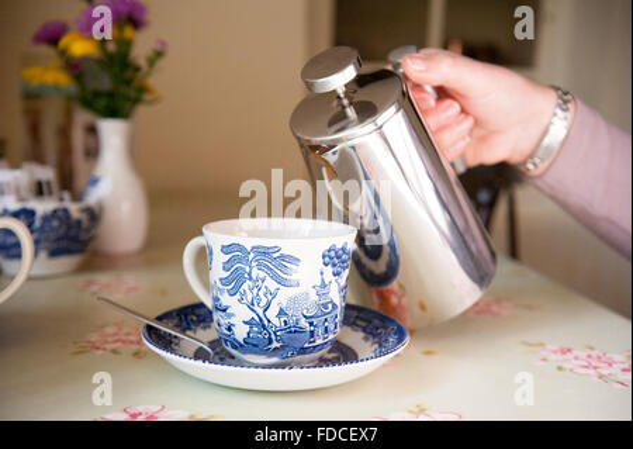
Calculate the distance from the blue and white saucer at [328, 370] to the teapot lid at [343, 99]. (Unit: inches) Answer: 6.0
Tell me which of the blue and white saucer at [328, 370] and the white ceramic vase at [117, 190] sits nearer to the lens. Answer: blue and white saucer
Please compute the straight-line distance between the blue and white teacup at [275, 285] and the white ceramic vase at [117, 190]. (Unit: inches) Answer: 15.8
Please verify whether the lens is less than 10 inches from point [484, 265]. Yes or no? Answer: no
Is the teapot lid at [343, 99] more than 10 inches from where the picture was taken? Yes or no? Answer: yes
